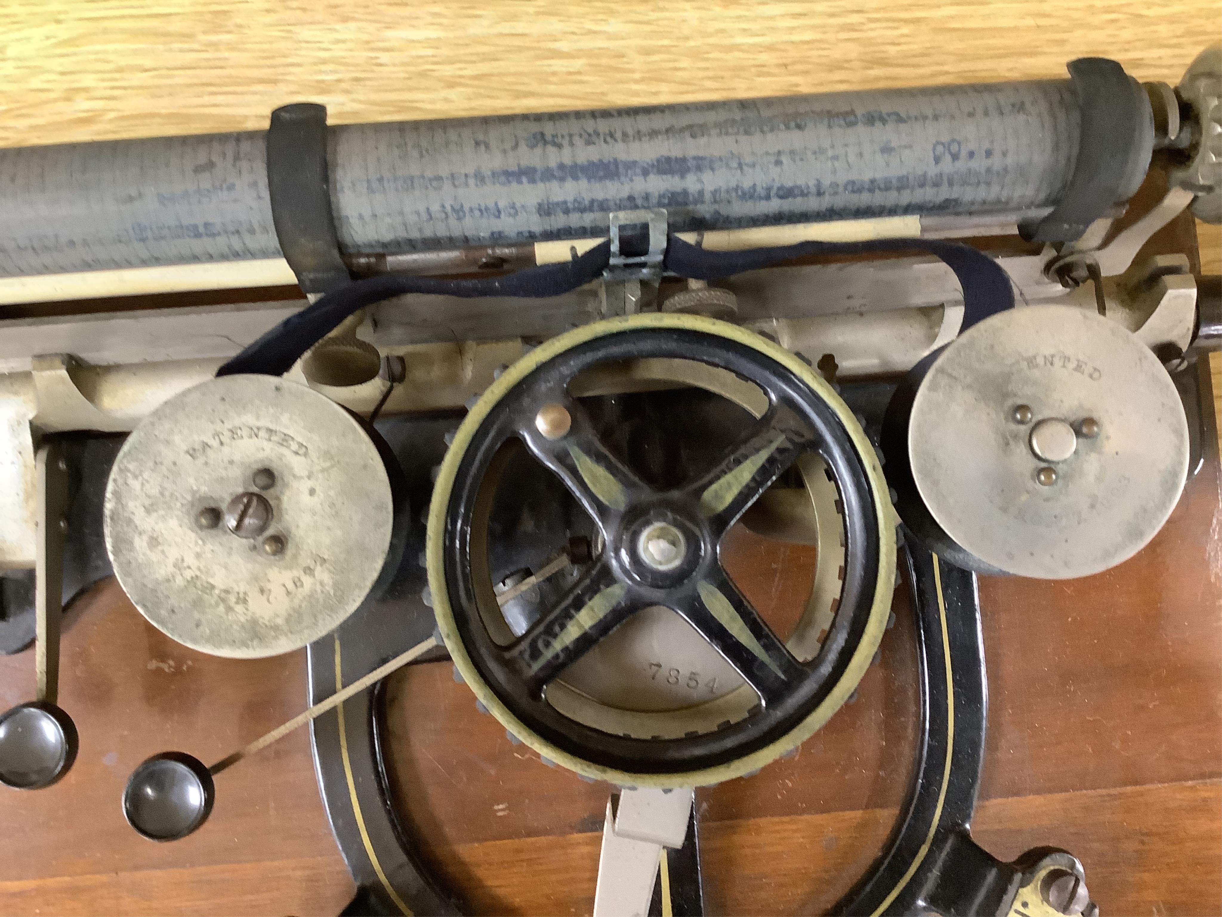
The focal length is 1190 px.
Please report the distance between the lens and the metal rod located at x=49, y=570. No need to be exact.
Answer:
29 centimeters
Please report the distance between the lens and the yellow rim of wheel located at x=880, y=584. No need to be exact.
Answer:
25 centimeters
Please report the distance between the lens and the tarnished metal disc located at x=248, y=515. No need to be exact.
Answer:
25 centimeters
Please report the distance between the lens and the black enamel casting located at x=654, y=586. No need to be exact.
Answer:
25 centimeters
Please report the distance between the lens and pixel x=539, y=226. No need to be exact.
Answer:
27 centimeters
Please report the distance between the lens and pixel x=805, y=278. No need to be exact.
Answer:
30 centimeters
